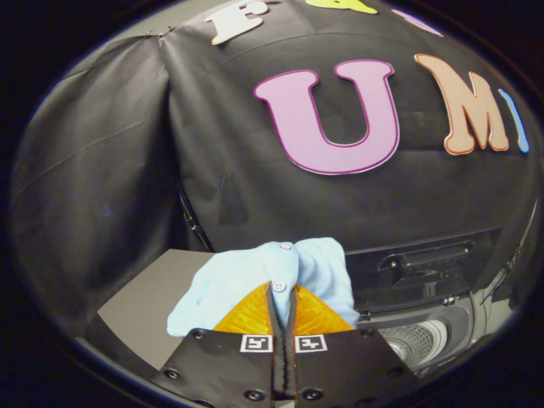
true distance the spot at x=369, y=293 to the spot at x=206, y=249 ... 47.5 cm
true distance the spot at x=140, y=187 to the spot at x=260, y=307 ... 46.7 cm
true distance the spot at x=297, y=84 to the spot at x=185, y=124 ... 31.2 cm
depth to the spot at x=297, y=84 ... 31.5 cm
